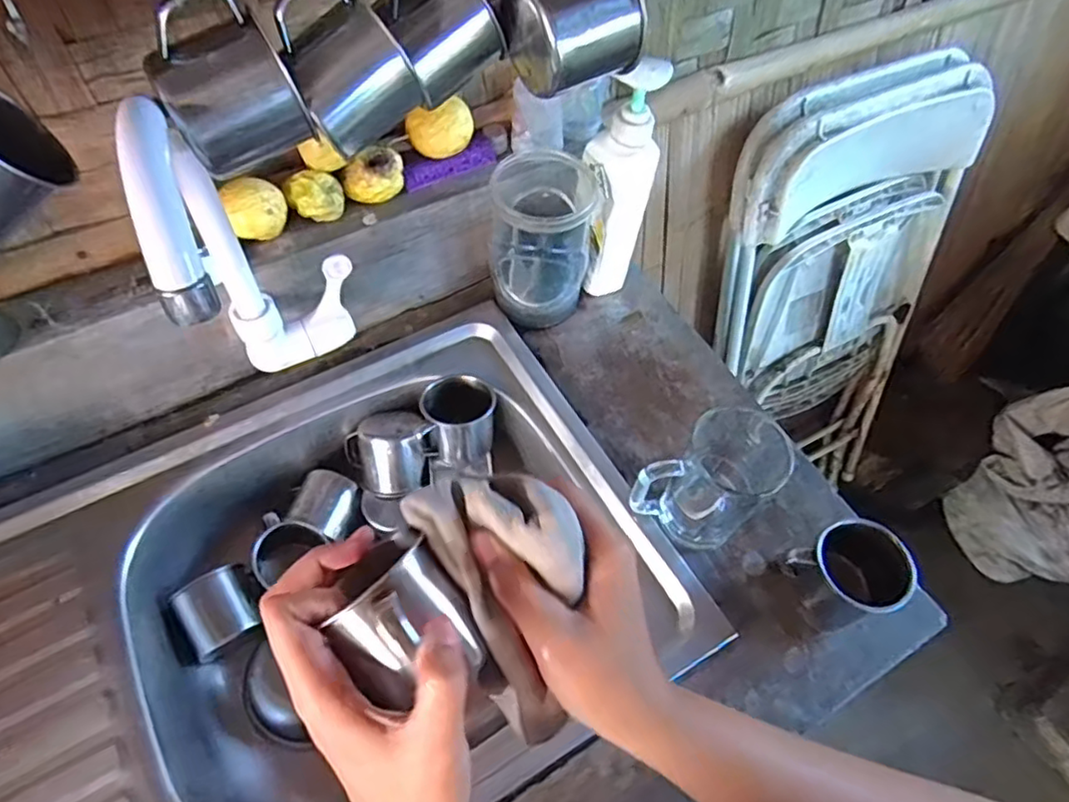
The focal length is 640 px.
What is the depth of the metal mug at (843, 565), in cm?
51.2
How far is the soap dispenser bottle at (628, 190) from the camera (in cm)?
61.5
